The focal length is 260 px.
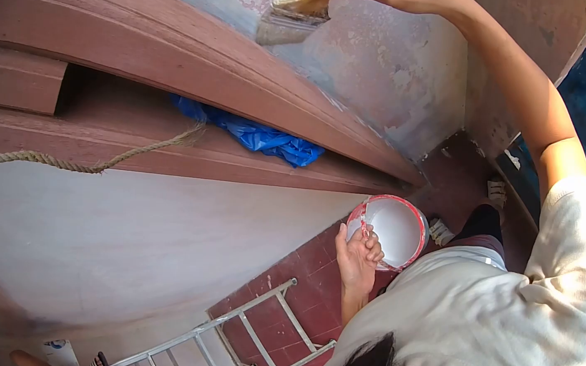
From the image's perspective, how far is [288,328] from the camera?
162.4 centimetres

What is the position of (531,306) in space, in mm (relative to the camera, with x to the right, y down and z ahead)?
(172, 95, 109)

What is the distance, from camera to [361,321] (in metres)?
0.271

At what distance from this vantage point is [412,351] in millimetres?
166

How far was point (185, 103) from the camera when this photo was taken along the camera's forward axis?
24.9cm

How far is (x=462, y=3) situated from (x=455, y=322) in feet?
0.923

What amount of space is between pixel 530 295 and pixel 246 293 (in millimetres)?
2072

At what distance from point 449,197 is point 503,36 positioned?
4.126 ft

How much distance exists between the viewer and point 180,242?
69.4 centimetres

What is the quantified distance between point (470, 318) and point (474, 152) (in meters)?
1.234

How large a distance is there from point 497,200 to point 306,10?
124.5 cm

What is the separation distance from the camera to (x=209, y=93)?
0.193 m

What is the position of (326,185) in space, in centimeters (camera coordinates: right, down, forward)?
(6.4, 0.4, 48.8)

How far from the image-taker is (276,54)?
323 mm

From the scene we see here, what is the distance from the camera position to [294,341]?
159.5 cm

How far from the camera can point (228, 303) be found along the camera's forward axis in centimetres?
212.1

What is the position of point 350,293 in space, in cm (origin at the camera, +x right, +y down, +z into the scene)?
(8.9, 18.0, 37.8)
